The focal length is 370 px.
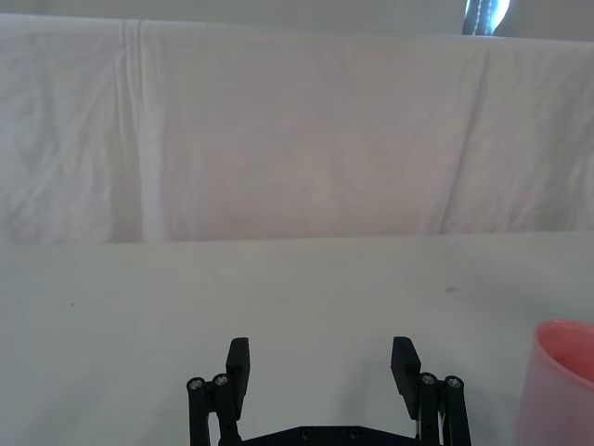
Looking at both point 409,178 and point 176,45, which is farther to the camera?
point 409,178

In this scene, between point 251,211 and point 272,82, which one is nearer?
point 272,82

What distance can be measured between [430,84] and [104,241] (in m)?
0.567

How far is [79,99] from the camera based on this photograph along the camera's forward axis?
50.3cm

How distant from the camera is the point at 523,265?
525 mm

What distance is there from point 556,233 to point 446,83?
1.089 ft

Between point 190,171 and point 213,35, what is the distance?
0.195m

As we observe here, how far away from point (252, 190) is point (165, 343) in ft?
0.947

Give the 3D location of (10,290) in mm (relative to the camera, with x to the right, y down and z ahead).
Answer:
(-351, 81, 442)

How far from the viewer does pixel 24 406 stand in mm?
303

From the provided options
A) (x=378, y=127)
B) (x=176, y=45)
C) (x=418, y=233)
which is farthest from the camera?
(x=418, y=233)

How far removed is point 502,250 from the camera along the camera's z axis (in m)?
0.568

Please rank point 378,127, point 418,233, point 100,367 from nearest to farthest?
point 100,367
point 378,127
point 418,233

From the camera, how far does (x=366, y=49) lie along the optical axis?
0.513 m

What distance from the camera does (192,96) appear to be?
51.7 cm

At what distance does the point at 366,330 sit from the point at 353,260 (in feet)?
0.485

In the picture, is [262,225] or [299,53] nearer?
[299,53]

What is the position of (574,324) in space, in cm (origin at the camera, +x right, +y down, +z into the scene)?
(19.6, 7.2, 26.0)

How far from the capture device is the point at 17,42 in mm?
462

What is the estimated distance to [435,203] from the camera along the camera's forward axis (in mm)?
642

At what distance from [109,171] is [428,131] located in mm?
495

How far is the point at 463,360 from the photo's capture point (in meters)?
0.357

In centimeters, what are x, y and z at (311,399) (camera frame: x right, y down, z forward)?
(1.0, 15.1, 31.4)
